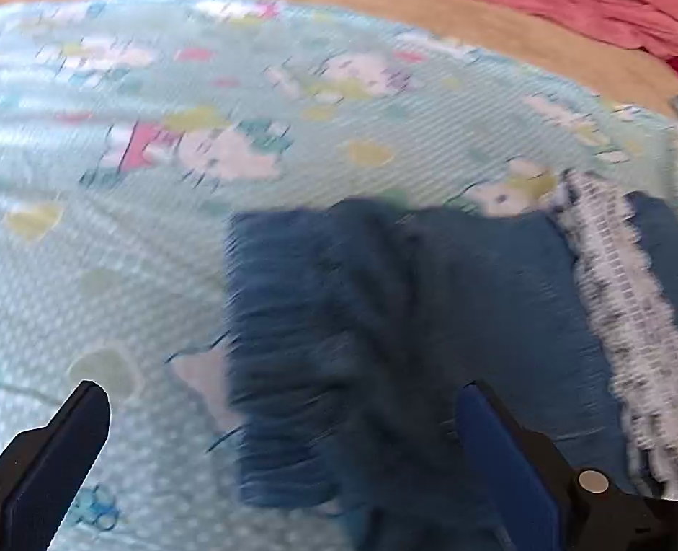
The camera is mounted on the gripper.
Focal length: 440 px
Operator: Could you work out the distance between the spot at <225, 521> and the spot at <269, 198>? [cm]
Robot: 17.3 centimeters
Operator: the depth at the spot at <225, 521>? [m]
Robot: 0.142 meters
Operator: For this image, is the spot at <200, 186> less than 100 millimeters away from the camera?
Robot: No
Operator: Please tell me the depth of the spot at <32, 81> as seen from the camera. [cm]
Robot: 29.0 centimeters
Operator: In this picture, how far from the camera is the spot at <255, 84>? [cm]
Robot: 32.7 centimeters
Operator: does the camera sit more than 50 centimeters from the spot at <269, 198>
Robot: No
